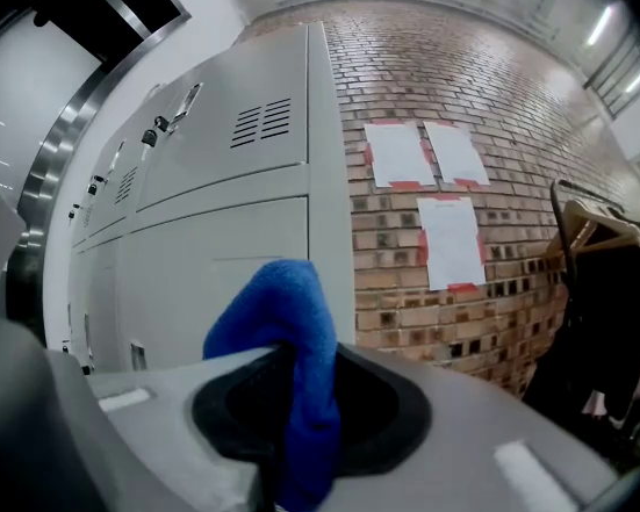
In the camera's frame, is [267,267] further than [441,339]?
No

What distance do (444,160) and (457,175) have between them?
0.07m

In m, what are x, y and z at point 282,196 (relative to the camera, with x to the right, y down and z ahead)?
(-0.030, -0.048, 0.135)

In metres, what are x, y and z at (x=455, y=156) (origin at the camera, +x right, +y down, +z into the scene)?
(0.526, -0.383, 0.529)

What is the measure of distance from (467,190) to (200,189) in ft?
2.49

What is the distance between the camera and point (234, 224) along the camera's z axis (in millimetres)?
139

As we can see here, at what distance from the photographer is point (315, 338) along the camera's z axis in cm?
9.1

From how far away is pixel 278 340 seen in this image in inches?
3.83

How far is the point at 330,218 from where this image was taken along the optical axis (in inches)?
4.92

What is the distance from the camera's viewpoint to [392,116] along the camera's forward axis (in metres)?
0.60

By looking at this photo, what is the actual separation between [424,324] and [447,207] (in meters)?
0.39

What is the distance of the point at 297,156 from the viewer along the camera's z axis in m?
0.14

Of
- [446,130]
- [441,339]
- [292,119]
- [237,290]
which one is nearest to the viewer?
[237,290]

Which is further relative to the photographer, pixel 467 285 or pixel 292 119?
pixel 467 285

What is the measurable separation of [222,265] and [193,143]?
0.18 metres

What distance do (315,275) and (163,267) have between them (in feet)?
0.56

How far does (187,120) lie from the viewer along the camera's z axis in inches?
7.53

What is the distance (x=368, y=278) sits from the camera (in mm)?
528

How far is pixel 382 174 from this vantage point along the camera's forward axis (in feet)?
1.86

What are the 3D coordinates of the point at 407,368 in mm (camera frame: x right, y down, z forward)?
(38, 49, 65)

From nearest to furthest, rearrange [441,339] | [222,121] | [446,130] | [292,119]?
1. [292,119]
2. [222,121]
3. [441,339]
4. [446,130]

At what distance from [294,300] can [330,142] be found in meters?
0.13
